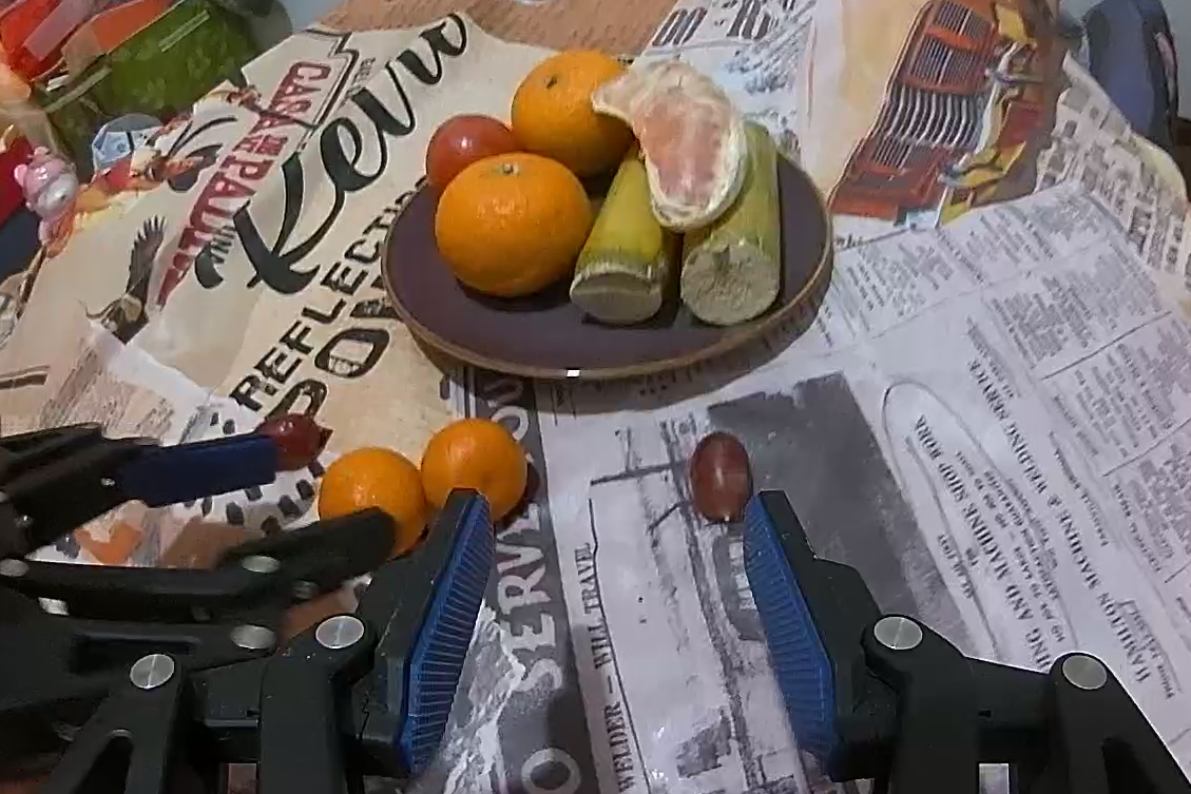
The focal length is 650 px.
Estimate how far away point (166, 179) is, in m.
0.368
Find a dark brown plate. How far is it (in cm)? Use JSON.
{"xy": [535, 334], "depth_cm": 24.5}
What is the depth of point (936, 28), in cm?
35.5
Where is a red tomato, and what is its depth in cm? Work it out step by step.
Pixel: (464, 139)
Opposite edges: (426, 164), (503, 124)
Span in the image = sqrt((503 - 426)^2 + (164 - 124)^2) = 87 px
Physical span ≈ 4.0 cm
Depth = focal length * physical span / span in the image = 650 * 4.0 / 87 = 29.9 cm
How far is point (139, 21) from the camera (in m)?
1.052
